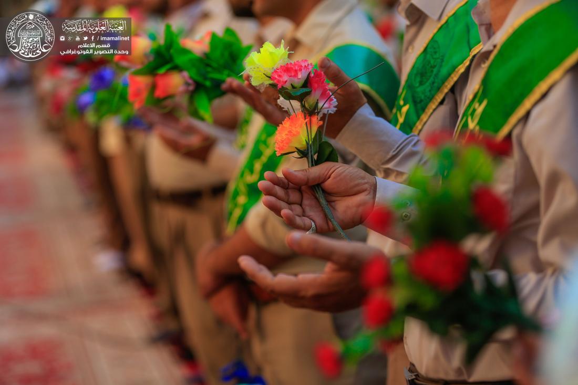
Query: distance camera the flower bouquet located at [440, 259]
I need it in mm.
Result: 1093 millimeters.
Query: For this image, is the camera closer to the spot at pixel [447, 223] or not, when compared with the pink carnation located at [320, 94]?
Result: Yes.
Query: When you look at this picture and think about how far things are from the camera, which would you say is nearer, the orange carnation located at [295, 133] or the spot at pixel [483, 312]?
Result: The spot at pixel [483, 312].
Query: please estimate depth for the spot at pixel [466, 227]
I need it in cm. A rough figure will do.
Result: 110 centimeters.
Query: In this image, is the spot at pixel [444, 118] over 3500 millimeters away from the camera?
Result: No.
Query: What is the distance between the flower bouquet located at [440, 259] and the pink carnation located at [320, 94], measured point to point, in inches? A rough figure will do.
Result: 16 inches.
